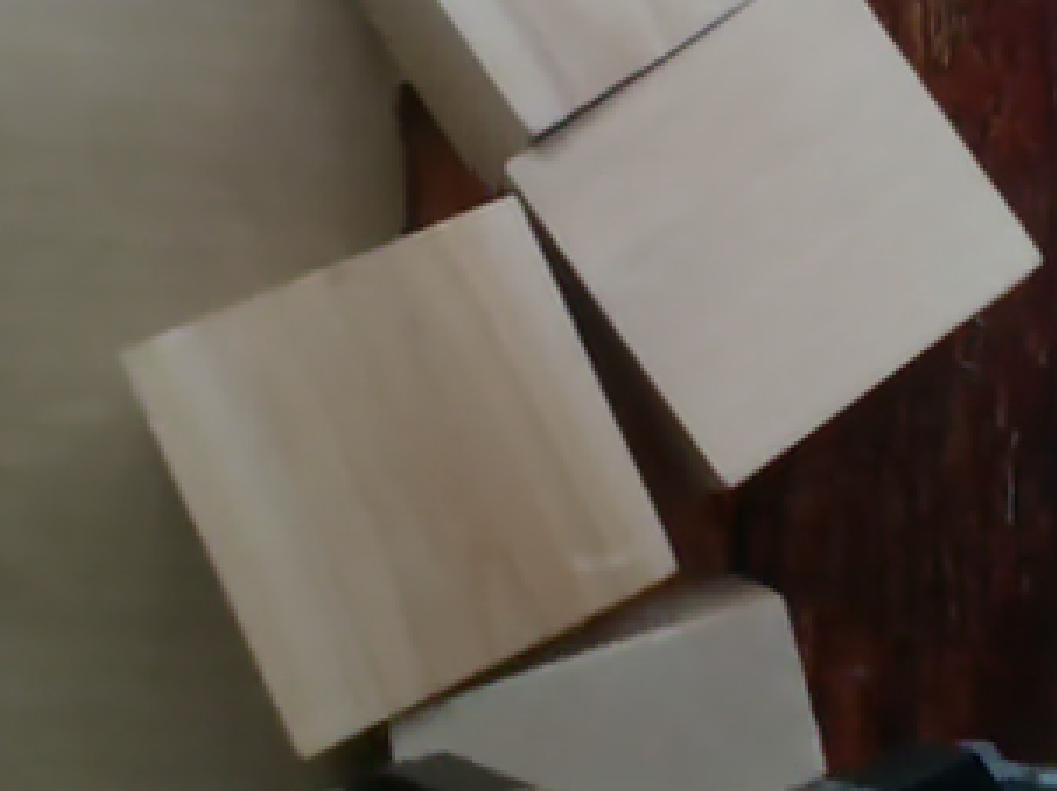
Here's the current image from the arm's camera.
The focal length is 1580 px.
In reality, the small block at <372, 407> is 57 millimetres wide.
